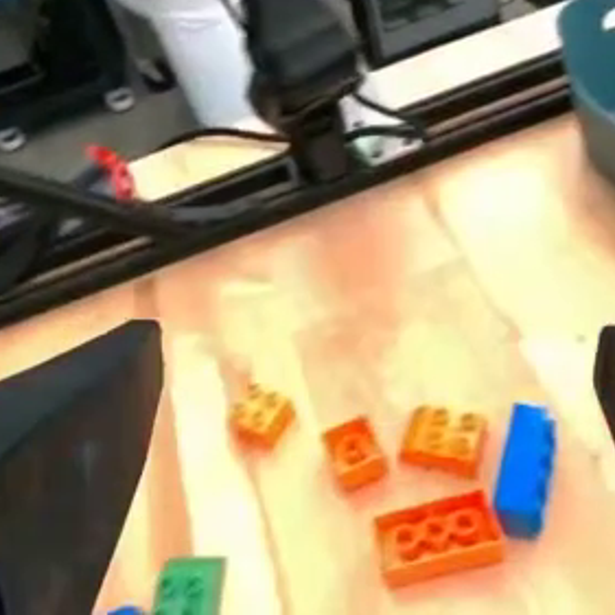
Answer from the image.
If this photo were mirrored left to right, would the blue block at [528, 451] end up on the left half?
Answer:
yes
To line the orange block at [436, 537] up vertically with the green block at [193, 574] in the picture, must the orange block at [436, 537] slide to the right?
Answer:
no
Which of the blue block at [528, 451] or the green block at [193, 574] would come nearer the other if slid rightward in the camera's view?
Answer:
the green block
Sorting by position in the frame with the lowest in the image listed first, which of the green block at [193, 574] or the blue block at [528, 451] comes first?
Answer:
the green block
